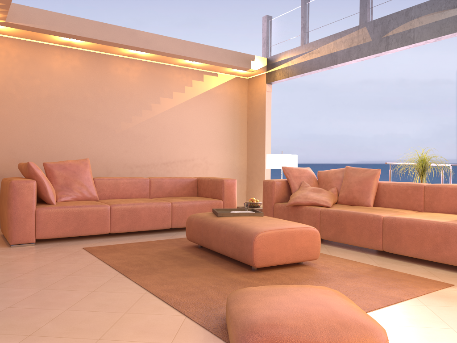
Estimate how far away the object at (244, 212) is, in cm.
385.8
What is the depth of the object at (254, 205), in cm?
549.7
